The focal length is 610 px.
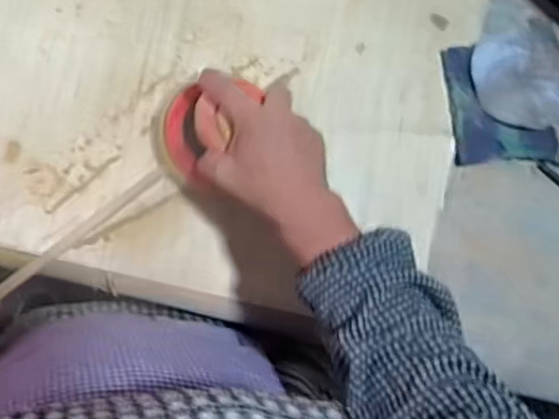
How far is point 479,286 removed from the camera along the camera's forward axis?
2.081ft

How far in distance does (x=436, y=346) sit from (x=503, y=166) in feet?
1.02

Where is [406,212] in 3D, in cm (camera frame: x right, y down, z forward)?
(11.8, 0.1, 62.2)

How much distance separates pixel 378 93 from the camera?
62.5cm

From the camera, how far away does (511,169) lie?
0.65 m

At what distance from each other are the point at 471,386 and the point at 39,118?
40.4 cm

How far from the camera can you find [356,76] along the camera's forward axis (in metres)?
0.62

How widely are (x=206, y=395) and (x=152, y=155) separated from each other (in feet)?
0.99

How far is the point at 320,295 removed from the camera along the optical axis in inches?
16.82

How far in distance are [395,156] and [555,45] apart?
0.702 ft

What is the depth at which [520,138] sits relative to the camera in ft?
2.11

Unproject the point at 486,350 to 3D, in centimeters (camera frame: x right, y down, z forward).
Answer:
(19.3, 13.4, 63.9)

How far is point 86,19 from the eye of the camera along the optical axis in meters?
0.55

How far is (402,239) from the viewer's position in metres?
0.45

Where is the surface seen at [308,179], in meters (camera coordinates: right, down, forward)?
(0.019, -0.024, 0.471)

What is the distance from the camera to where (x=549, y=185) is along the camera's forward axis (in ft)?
2.16

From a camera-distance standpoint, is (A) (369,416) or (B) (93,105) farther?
(B) (93,105)

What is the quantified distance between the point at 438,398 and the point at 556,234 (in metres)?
0.34

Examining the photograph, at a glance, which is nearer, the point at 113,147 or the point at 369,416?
the point at 369,416

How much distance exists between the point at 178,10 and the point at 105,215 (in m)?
0.21
